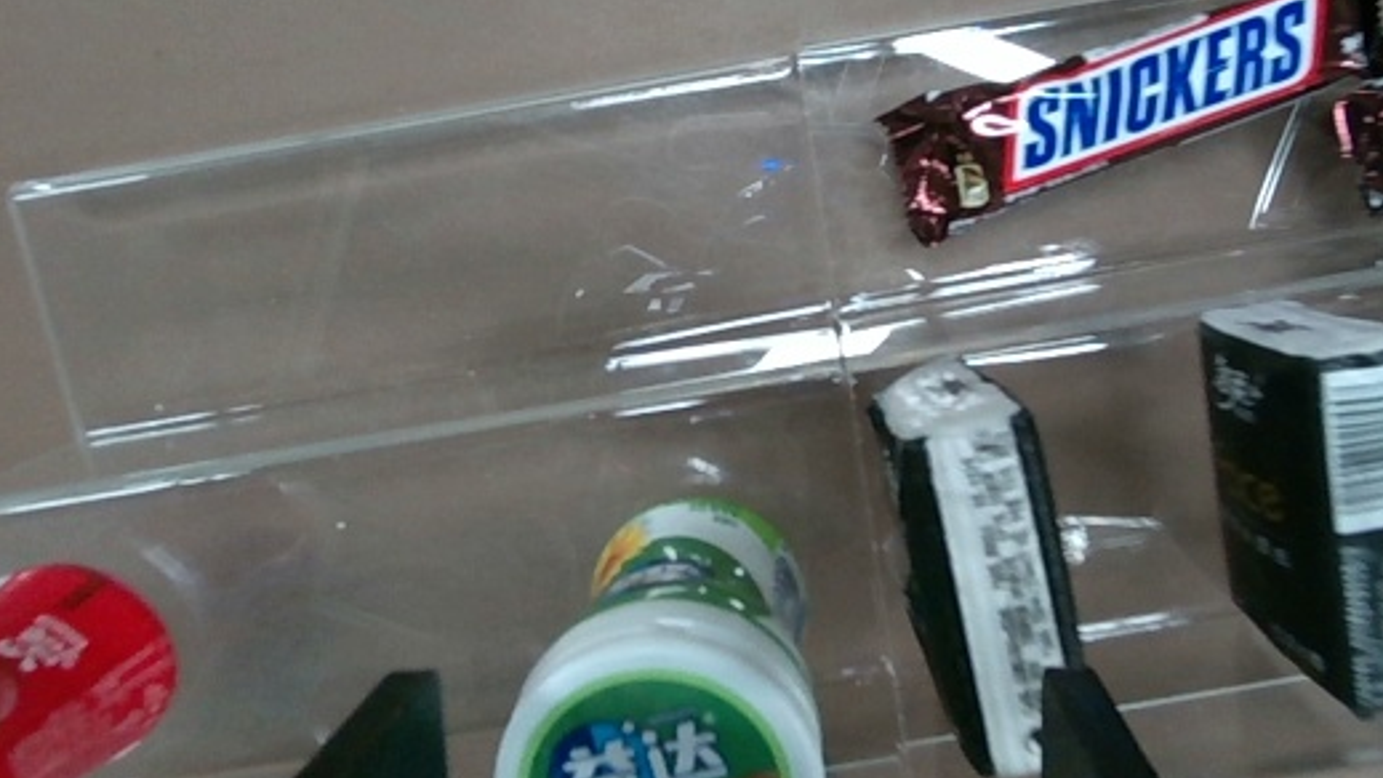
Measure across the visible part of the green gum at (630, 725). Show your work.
Physical span ≈ 5.2 cm
Endpoints: (499, 743), (813, 702)
Span in the image = √((813 − 499)² + (743 − 702)²) = 317 px
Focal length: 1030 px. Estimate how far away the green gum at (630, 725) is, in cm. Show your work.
Distance from the camera = focal length × physical span ÷ span in the image = 1030 × 5.2 ÷ 317 = 16.9 cm
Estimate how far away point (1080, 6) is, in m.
0.32
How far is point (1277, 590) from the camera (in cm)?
21.8
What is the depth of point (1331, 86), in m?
0.30
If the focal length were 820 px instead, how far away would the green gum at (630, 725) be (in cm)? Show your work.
Distance from the camera = focal length × physical span ÷ span in the image = 820 × 5.2 ÷ 317 = 13.5 cm
